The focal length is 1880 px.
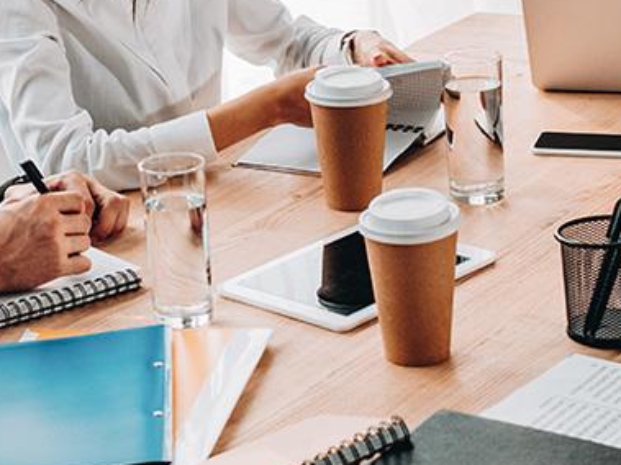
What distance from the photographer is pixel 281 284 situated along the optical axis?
2021mm

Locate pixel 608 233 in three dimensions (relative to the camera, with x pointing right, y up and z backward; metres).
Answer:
(0.28, 0.00, -1.88)

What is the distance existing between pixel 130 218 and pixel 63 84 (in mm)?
357

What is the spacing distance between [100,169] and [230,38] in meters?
0.64

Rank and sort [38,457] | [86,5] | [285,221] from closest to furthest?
[38,457]
[285,221]
[86,5]

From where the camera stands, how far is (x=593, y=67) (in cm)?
269

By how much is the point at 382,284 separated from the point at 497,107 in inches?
20.6

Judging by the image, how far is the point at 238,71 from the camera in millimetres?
4602

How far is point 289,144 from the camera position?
2.53 meters

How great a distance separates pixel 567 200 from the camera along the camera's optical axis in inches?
89.5

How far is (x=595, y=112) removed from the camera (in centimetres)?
263

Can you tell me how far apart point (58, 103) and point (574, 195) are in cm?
71

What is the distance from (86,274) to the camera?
204 cm

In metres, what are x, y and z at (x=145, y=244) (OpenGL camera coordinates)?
(-0.19, -0.01, -2.17)

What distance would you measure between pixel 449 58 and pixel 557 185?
1.97ft

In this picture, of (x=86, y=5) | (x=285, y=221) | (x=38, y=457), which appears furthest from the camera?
(x=86, y=5)

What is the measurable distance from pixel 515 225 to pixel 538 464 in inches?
29.2

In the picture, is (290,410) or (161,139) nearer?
(290,410)

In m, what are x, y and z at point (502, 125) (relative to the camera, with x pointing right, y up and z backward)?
(0.23, 0.13, -2.32)

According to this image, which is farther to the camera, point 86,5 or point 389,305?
point 86,5

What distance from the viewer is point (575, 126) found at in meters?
2.56

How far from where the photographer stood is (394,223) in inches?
70.0
